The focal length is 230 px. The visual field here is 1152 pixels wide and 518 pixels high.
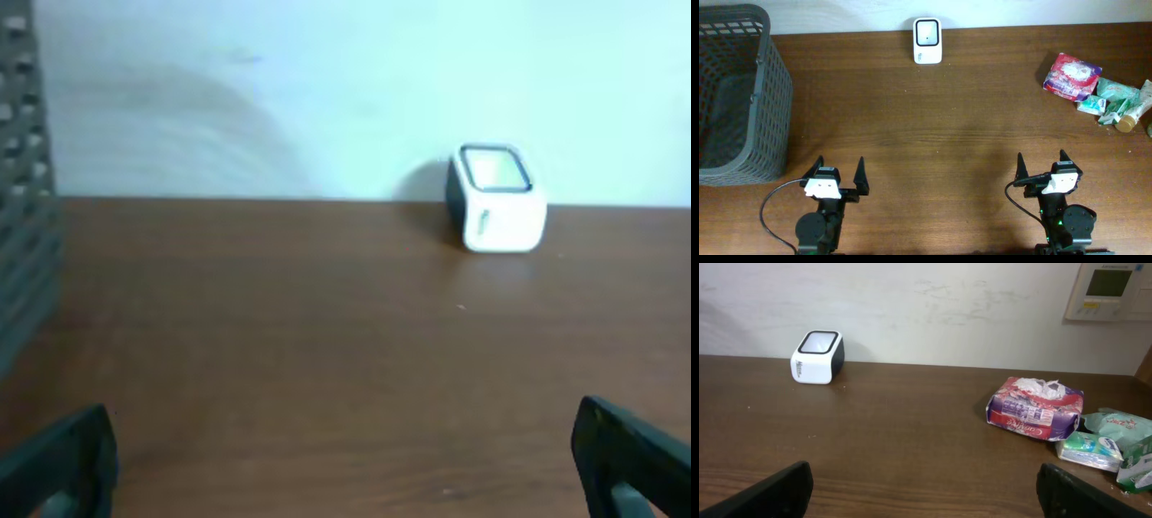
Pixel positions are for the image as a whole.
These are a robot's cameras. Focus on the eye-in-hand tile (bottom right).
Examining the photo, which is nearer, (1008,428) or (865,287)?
(1008,428)

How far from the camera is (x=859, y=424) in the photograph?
39.6 centimetres

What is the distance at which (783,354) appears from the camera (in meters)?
0.64

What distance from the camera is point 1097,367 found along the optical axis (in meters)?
0.62

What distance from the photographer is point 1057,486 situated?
0.08 metres

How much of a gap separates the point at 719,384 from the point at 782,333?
192 mm

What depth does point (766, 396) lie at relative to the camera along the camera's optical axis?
0.47m

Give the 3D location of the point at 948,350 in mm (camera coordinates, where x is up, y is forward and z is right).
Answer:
(104, 625, 66)

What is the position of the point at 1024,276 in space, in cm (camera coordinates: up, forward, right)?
(26.4, 53.0, 23.6)

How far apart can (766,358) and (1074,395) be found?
747 millimetres

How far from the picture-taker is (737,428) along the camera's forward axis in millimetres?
376

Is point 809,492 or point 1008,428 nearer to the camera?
point 809,492

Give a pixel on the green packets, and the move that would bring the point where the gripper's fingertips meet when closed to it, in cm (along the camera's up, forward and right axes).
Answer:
[1123, 436], offset (-3.8, 25.6, 31.0)

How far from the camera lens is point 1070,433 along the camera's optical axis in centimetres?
33.9

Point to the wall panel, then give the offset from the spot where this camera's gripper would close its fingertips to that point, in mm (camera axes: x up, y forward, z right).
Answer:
(1110, 290), offset (264, 431, 434)

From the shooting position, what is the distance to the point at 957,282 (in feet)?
1.79

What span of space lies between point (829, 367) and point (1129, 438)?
559mm

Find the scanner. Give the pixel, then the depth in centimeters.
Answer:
(817, 357), 50.1 centimeters

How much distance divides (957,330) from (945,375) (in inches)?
4.82

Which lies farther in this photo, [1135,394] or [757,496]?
[1135,394]
